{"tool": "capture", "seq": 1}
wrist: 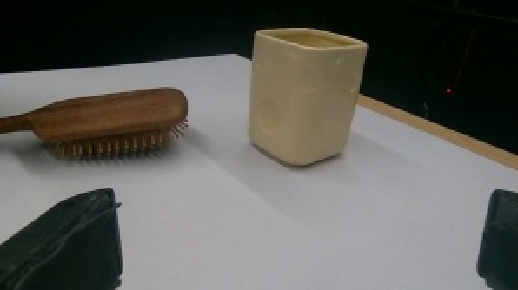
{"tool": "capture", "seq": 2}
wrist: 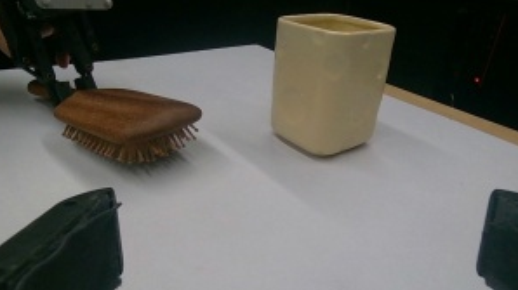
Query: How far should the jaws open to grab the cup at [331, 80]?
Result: About 9.7 cm, judging by the image.
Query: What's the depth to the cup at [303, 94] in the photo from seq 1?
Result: 31.1 cm.
